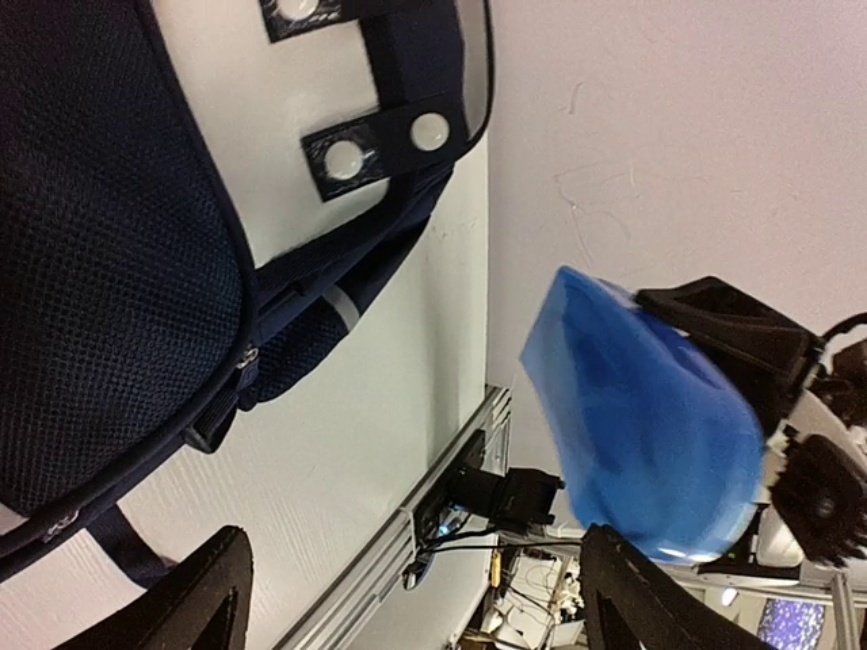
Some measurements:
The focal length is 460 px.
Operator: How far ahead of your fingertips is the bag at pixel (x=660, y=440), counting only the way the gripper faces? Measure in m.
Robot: approximately 0.024m
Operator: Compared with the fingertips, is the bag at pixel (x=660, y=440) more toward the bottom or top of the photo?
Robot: top
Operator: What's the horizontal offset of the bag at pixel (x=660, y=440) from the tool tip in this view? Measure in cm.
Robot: 6.5cm to the right
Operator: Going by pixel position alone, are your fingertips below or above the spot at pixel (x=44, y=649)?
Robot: above
